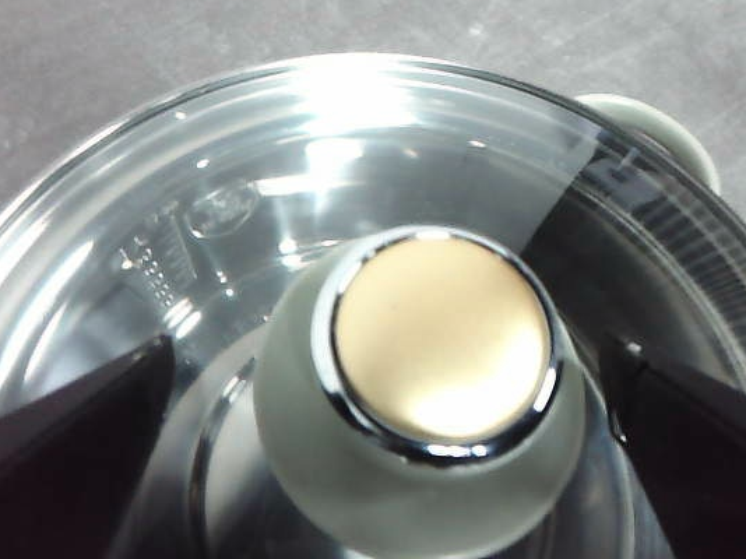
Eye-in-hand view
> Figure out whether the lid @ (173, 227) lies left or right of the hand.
left
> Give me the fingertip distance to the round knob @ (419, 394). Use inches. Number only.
0.9
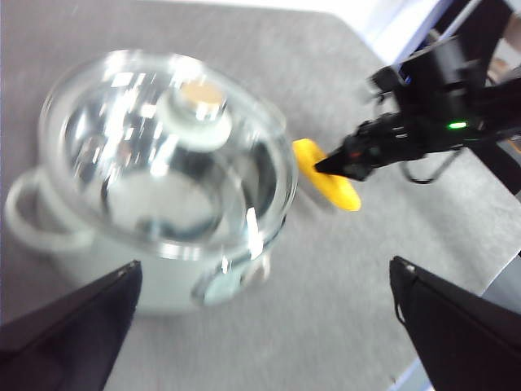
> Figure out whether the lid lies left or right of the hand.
left
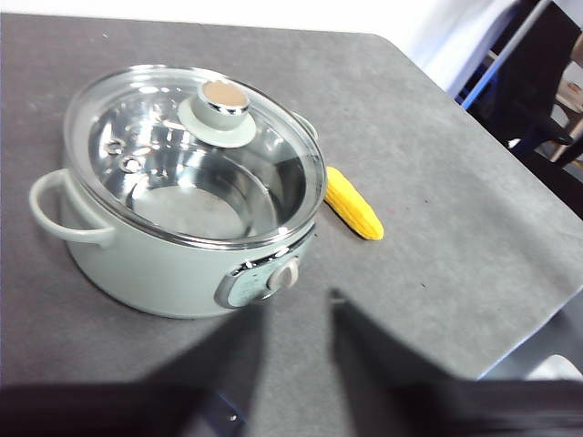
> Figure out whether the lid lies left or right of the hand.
left
